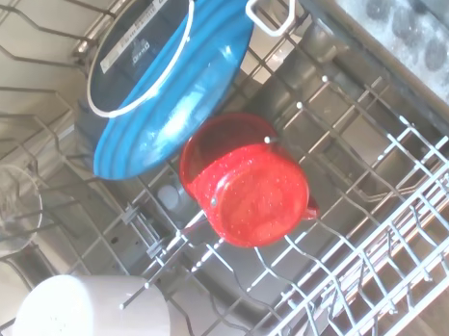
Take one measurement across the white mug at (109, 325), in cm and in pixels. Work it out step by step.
Physical span: about 12.3 cm
Endpoints: (13, 325), (170, 325)
Apparent span = 170 - 13 = 157 px
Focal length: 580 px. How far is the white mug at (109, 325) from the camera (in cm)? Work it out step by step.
Distance = focal length * physical span / apparent span = 580 * 12.3 / 157 = 45.4 cm
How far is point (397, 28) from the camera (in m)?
0.288
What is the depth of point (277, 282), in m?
0.540
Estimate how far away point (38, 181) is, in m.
0.565
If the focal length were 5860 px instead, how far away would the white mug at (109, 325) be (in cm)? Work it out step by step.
Distance = focal length * physical span / apparent span = 5860 * 12.3 / 157 = 459.1 cm
